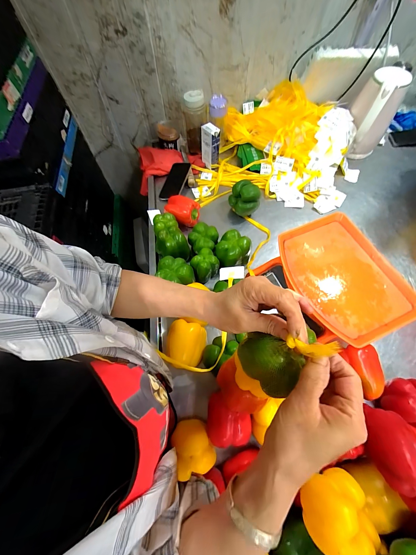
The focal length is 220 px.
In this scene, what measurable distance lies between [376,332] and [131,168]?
1.055m

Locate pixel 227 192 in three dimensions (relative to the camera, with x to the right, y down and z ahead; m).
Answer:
(0.066, -0.293, 0.744)

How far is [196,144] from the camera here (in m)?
0.813

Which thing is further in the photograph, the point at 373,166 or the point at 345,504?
the point at 373,166

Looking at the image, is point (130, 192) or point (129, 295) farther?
point (130, 192)

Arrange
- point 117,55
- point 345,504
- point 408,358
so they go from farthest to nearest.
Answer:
point 117,55 > point 408,358 > point 345,504

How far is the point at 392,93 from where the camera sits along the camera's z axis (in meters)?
0.623

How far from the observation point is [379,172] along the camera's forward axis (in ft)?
2.514

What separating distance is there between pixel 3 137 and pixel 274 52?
2.678 ft

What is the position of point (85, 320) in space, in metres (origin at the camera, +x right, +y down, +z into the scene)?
(-0.128, 0.045, 0.227)

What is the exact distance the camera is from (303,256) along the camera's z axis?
503 millimetres

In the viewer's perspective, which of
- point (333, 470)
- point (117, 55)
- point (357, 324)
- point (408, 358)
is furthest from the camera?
point (117, 55)

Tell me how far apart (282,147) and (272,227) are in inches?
10.89

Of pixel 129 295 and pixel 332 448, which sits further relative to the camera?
pixel 129 295

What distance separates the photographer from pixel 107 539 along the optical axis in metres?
0.170

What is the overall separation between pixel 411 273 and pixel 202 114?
79.2 cm

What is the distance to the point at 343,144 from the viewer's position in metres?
0.701

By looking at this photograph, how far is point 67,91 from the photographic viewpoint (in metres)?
0.694

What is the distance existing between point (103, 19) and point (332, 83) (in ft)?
2.358

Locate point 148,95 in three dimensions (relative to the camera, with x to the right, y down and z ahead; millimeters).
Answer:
(-207, -632, 752)

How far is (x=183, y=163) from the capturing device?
0.758 meters

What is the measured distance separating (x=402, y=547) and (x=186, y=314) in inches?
15.36

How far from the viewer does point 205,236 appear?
1.979 ft
